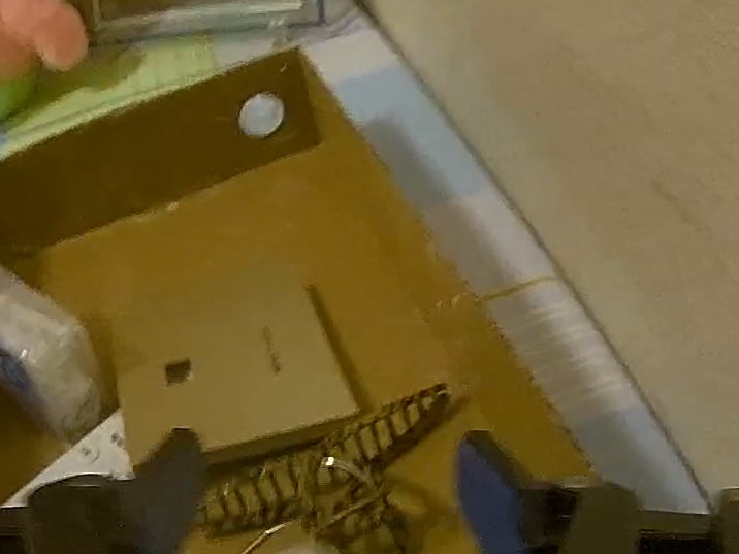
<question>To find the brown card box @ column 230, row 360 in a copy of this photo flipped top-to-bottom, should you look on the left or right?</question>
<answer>left</answer>
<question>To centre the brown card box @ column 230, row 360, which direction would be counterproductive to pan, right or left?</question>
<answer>right</answer>
